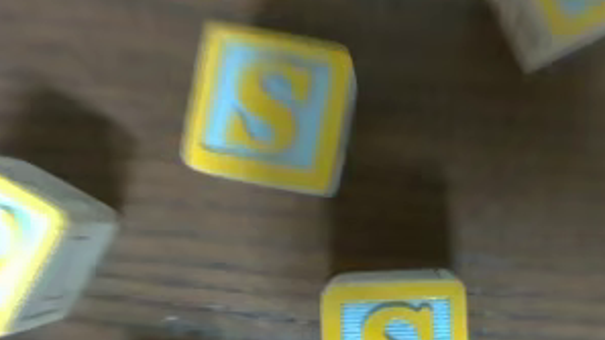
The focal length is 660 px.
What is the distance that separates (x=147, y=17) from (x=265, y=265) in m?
0.069

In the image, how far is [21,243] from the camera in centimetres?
14.4

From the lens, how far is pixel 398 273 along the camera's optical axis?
145 millimetres

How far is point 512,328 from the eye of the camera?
0.160m

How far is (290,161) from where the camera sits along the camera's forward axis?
0.139 m

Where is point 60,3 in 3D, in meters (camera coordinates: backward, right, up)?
(-0.180, -0.059, 0.041)

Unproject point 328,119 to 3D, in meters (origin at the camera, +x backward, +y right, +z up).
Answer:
(-0.139, 0.006, 0.010)

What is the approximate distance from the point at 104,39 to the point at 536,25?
0.106 meters

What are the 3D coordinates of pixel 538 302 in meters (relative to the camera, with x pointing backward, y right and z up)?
(-0.159, 0.060, -0.034)

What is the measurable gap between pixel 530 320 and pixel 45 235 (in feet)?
0.367

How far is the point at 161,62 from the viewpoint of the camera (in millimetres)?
176

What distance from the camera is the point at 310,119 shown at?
13.9 cm

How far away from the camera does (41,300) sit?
0.502 ft

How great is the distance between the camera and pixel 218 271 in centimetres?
17.0

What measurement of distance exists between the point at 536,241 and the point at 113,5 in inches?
4.80

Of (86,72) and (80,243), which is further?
(86,72)

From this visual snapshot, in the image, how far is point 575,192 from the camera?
0.526ft

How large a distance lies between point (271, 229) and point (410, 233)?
0.035 meters
